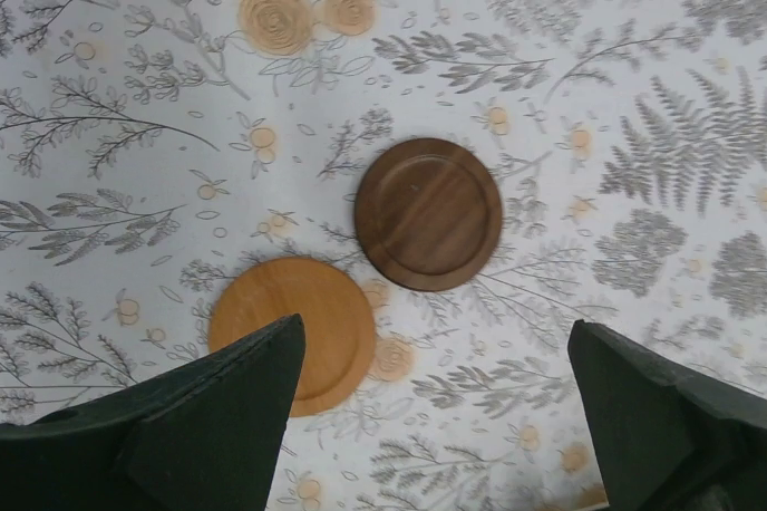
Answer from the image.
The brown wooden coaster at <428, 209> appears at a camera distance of 283mm.
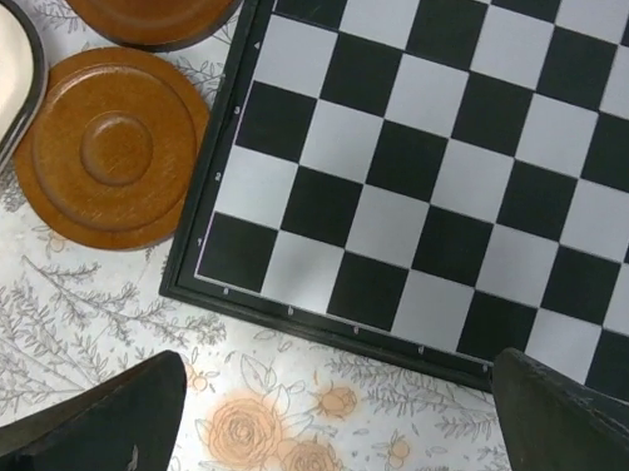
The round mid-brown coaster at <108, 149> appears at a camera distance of 294mm.
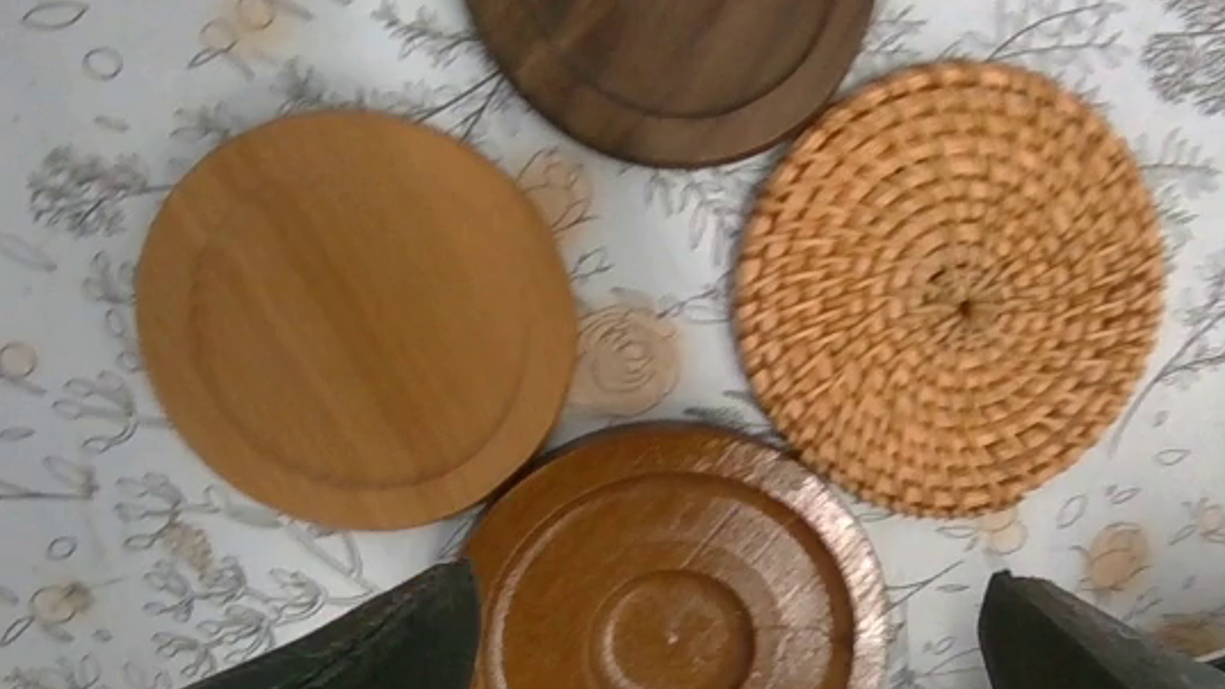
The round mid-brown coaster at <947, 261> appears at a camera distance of 231mm.
